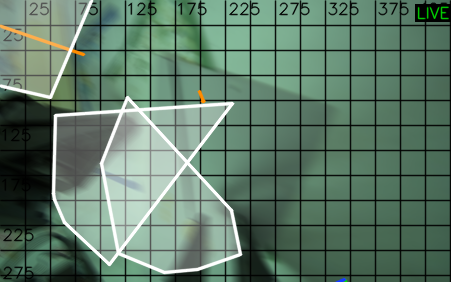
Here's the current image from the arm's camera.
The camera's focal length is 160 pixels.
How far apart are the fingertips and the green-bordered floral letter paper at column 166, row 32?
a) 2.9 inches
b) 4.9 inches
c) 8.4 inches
b
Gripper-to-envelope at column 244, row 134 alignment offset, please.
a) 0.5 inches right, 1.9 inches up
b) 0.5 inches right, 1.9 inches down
a
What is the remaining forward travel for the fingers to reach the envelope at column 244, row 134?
0.7 inches.
